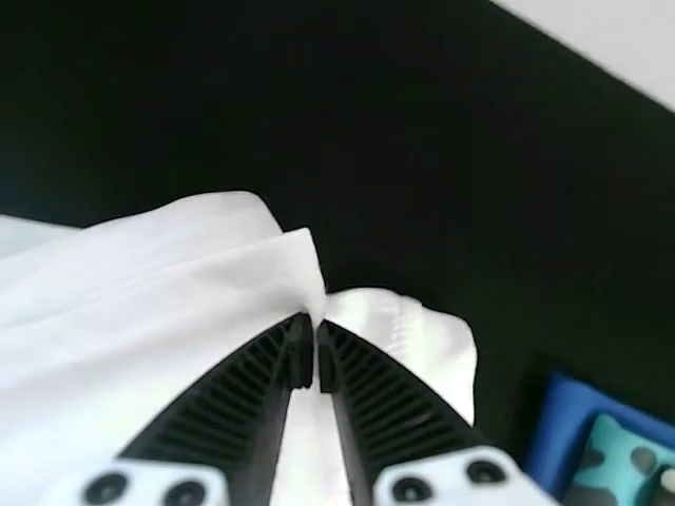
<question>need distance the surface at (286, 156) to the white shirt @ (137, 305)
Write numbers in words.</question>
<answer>eight centimetres</answer>
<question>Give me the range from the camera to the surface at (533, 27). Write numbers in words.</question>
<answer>twenty-three centimetres</answer>
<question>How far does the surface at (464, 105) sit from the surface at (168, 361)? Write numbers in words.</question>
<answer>sixteen centimetres</answer>
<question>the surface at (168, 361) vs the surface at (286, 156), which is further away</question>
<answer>the surface at (286, 156)</answer>
